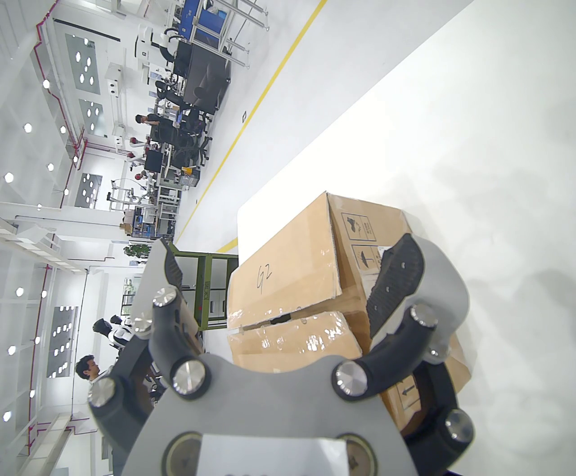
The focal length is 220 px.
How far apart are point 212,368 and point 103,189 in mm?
7136

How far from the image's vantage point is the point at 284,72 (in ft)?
6.81

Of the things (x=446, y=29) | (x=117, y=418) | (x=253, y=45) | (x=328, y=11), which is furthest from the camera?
(x=253, y=45)

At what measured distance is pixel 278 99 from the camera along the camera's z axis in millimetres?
2127

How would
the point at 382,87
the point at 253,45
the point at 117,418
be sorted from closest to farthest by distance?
1. the point at 117,418
2. the point at 382,87
3. the point at 253,45

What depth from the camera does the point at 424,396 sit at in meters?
0.07

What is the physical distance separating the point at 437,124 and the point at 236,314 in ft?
1.40

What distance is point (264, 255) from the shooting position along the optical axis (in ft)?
1.11

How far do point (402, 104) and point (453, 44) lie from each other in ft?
0.32

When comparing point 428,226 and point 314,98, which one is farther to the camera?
point 314,98

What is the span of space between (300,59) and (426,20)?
1204 millimetres

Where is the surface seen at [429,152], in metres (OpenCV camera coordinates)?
(0.218, -0.115, 0.295)

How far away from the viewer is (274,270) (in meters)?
0.30

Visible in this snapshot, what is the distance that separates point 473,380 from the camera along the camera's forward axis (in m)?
0.23

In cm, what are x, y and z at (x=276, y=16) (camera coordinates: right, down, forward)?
(-2.9, -252.4, 235.2)

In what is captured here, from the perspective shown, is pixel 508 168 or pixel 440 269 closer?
pixel 440 269

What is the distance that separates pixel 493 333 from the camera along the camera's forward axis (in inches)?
8.84

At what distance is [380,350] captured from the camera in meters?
0.06

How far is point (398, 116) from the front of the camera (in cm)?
34.0

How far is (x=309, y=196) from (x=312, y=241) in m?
0.30

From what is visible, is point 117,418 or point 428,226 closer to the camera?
point 117,418

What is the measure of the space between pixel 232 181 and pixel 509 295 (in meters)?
2.94

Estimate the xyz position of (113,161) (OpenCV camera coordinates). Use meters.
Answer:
(-4.367, -1.866, 5.502)
